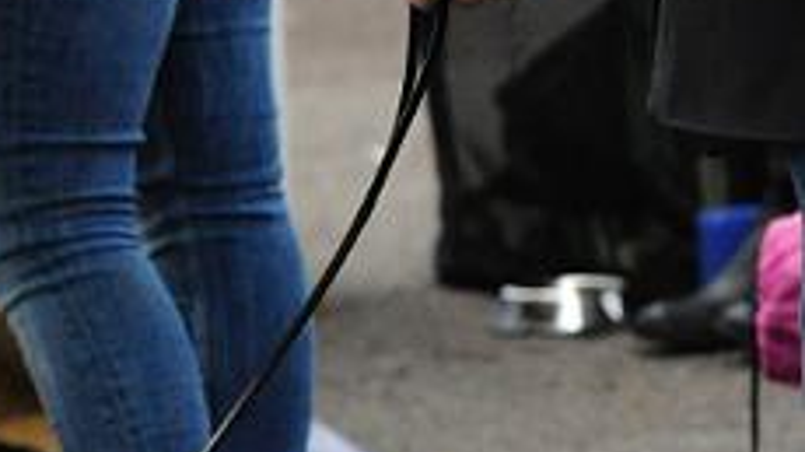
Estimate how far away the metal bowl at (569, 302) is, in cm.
1214.3
